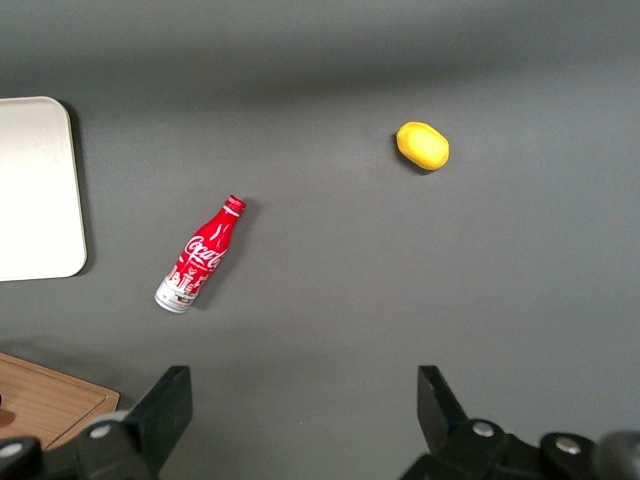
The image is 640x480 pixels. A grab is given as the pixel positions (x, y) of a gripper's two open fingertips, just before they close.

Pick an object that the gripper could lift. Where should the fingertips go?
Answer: [[406, 167], [435, 126]]

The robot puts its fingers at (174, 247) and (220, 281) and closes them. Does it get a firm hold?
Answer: Yes

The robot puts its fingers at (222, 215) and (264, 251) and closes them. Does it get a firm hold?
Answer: No

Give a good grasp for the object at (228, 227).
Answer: [[185, 239], [225, 266]]

